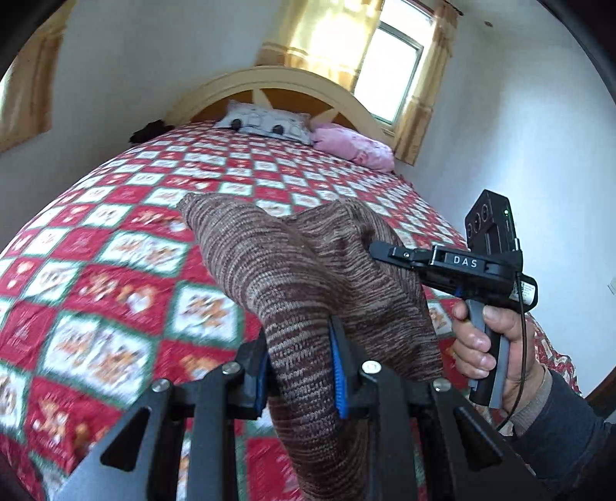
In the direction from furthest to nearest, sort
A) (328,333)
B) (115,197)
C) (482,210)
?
(115,197), (482,210), (328,333)

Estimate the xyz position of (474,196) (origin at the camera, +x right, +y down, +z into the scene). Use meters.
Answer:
(1.533, -0.588, 1.614)

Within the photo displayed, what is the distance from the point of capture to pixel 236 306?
291mm

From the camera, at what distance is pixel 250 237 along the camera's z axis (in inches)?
5.46

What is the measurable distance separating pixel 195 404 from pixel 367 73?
7.249 feet

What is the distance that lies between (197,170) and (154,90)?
4.900 feet

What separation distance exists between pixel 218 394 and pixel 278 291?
0.058 meters

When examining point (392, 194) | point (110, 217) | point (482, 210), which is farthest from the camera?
point (392, 194)

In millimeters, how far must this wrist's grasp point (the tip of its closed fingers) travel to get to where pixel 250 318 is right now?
168

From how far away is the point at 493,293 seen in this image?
154mm

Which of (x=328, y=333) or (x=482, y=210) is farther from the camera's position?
(x=482, y=210)

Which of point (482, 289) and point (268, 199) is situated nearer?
point (482, 289)

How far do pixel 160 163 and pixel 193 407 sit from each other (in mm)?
777

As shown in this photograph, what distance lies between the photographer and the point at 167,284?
28.1cm

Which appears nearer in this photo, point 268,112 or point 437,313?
point 437,313

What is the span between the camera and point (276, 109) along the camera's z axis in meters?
1.445

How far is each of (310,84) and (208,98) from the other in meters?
0.769

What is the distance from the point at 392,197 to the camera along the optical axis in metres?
0.977

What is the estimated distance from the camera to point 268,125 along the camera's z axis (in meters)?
1.315

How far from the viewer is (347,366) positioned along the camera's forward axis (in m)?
0.084

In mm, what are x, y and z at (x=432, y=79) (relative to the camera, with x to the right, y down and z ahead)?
(1147, -1597, 1341)

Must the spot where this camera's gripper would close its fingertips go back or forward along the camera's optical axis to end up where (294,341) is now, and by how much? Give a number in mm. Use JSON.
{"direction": "back", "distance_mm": 33}

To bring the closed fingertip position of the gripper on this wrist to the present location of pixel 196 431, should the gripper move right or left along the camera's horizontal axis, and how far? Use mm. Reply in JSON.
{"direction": "left", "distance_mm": 28}

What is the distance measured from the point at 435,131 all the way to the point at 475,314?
7.610 ft

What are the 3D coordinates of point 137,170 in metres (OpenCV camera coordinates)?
(-0.477, -0.271, 0.524)

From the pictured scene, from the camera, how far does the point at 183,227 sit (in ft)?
1.271

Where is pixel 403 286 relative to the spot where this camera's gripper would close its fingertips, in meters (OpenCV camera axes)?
(0.090, -0.014, 0.064)
